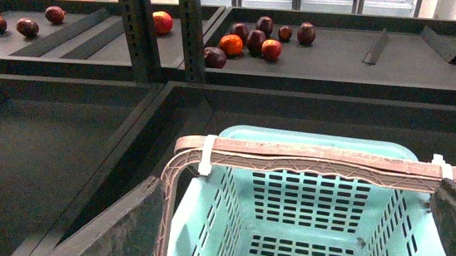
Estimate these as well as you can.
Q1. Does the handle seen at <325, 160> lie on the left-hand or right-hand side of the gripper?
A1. right

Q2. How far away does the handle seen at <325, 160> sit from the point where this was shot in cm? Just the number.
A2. 28.0

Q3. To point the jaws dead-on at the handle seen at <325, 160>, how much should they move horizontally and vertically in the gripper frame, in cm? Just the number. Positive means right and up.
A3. [4.2, -10.2]

